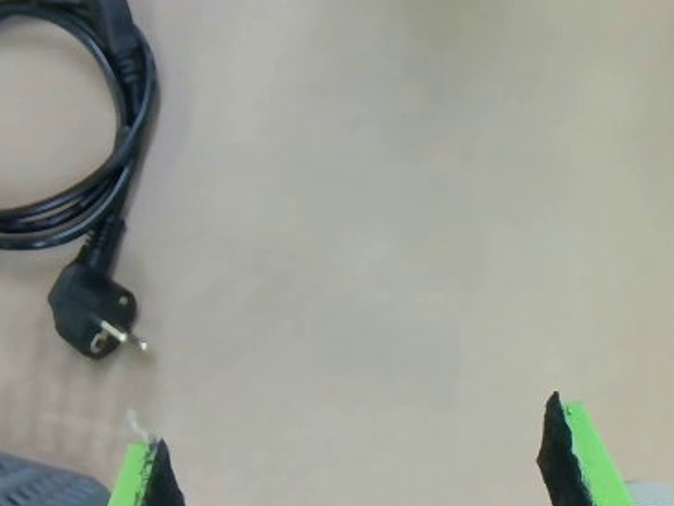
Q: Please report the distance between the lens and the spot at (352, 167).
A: around 32.9 centimeters
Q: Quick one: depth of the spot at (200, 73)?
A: around 33.4 centimeters
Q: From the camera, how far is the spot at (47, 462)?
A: around 32.0 centimeters
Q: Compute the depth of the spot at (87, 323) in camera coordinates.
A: around 29.7 centimeters
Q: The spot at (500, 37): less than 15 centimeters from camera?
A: no
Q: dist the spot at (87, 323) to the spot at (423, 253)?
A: around 16.3 centimeters
